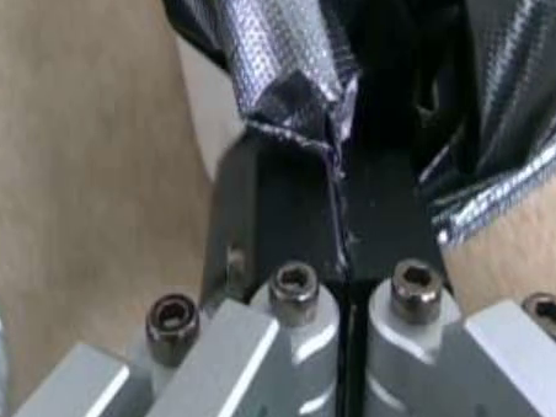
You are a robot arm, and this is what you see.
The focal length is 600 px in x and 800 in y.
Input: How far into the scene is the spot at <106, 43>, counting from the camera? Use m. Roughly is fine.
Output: Depth: 0.45 metres.
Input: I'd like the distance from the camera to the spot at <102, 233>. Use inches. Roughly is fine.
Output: I'd say 16 inches.
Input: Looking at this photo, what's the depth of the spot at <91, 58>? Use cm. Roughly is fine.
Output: That's 45 centimetres.
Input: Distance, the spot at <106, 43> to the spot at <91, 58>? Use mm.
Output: About 14 millimetres apart.
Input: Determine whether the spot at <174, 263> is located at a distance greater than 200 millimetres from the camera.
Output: Yes.
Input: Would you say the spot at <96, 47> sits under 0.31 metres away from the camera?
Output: No.
